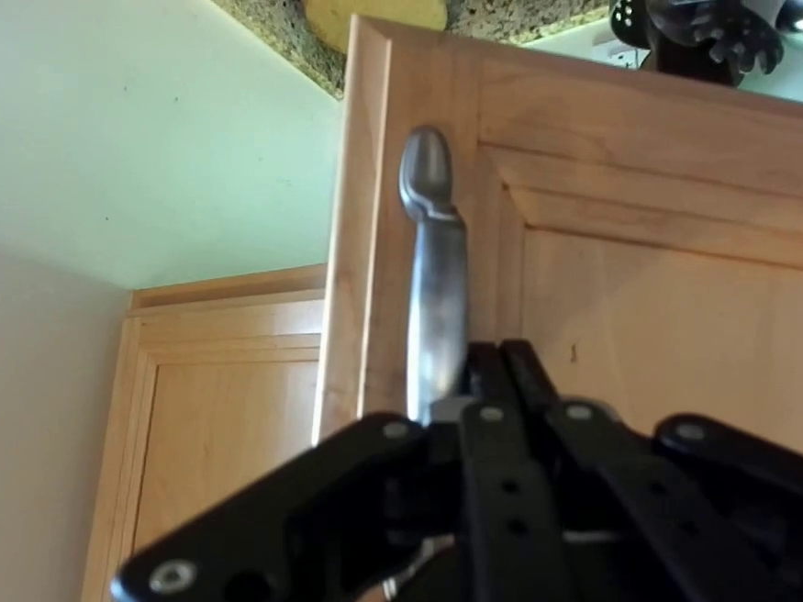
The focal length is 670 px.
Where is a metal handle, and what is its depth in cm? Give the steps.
Location: (438, 284)
Edges: (412, 276), (468, 274)
Size in the image = √((468 - 412)² + (276 - 274)²) = 56 px
Actual size ≈ 1.3 cm
Depth = focal length · actual size / size in the image = 670 · 1.3 / 56 = 15.6 cm
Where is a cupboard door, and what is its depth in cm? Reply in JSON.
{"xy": [702, 304], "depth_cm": 20.1}
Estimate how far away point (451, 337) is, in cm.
15.7
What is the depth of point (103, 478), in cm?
63.1
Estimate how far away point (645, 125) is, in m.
0.198
